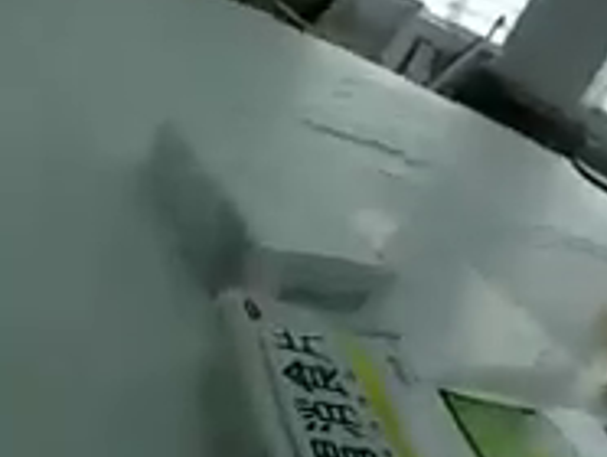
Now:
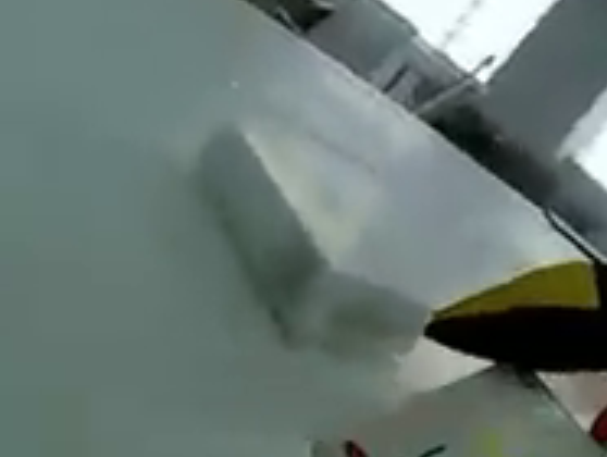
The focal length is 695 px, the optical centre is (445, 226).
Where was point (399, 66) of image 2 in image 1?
[411, 42]
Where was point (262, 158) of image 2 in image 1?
[198, 146]
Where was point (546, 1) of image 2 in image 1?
out of view
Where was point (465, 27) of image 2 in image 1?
out of view
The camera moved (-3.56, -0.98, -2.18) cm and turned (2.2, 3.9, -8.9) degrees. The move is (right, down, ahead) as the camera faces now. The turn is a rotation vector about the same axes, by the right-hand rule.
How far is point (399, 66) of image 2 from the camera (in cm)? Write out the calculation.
Same point in image 1: (411, 42)
Lens distortion: small
Without the rotation = (411, 42) rotated by (-2.2, -3.9, 8.9) degrees = (391, 63)
Parallax in x = 391 - 399 = -8 px, too small to triangulate
Depth by eye ~ 335.2 cm
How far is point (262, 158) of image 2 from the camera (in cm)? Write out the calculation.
Same point in image 1: (198, 146)
Lens distortion: too large to triangulate
Depth by eye ~ 28.2 cm
